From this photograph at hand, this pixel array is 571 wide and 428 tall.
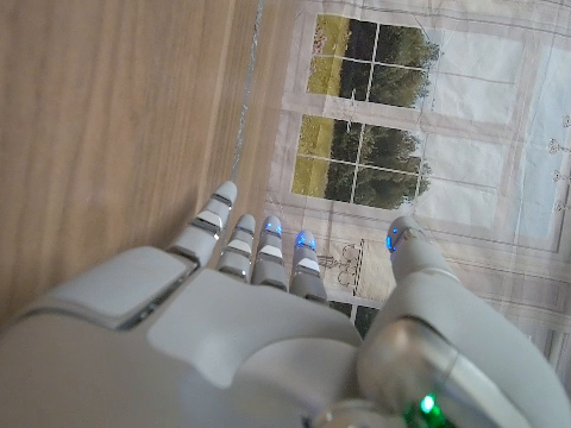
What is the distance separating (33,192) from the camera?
86mm

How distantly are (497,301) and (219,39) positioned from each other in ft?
2.12

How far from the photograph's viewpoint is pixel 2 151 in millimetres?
77

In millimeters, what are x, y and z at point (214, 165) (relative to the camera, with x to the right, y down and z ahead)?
(-61, -38, 234)

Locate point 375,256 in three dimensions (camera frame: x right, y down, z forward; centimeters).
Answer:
(18.6, 8.1, 53.3)

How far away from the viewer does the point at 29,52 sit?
0.08 metres

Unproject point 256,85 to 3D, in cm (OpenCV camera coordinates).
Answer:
(-3.5, -14.5, 33.0)

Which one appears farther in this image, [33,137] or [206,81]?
[206,81]

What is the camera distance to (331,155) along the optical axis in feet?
1.78

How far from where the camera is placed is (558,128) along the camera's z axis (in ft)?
1.67

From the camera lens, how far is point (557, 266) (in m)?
0.51

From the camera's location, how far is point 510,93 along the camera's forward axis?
51.3 centimetres

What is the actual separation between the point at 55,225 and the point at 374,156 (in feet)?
1.72

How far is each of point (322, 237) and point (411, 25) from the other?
43.1 cm

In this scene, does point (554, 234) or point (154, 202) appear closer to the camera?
point (154, 202)

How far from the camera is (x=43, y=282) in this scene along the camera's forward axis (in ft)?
0.31

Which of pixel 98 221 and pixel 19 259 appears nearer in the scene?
pixel 19 259

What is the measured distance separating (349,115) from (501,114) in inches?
11.96

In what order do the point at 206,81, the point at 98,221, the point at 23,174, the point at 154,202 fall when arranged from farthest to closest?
the point at 206,81
the point at 154,202
the point at 98,221
the point at 23,174

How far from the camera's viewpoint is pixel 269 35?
1.155 ft

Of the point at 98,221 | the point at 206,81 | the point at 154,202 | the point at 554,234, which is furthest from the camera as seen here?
the point at 554,234

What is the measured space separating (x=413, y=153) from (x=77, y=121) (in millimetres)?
551

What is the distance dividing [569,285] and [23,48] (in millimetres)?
798
